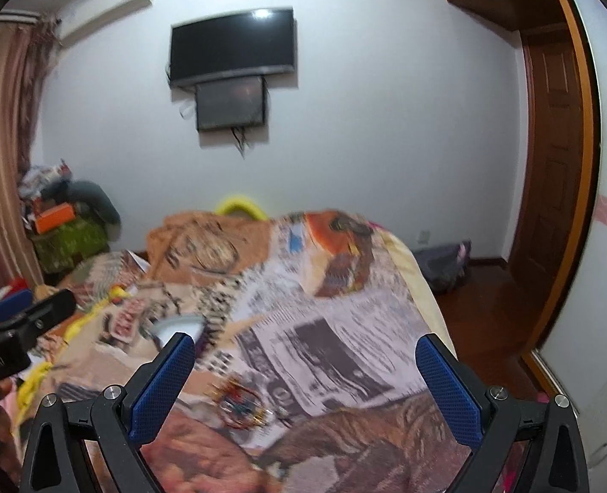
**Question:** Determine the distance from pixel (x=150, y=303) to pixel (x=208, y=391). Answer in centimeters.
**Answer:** 29.2 centimetres

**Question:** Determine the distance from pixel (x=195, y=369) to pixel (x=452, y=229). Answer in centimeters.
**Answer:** 184.2 centimetres

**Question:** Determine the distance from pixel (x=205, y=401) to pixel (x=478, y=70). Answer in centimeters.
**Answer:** 213.8 centimetres

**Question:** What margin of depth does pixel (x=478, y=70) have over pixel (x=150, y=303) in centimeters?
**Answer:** 74.6 centimetres

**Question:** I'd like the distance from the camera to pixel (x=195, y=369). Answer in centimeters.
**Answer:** 28.1 centimetres

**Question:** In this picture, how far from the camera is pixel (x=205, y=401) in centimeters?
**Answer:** 23.3 centimetres

